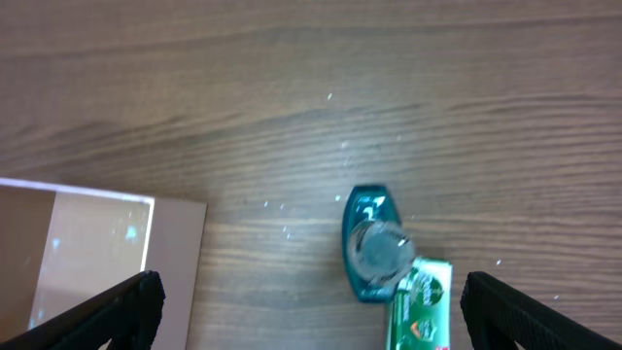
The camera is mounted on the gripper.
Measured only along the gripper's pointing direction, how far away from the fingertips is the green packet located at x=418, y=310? 135 mm
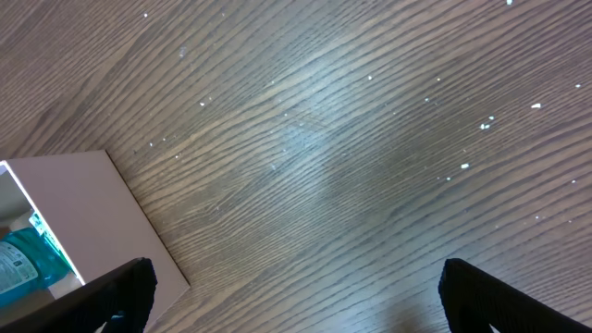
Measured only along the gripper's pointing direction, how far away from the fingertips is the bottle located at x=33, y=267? 179 mm
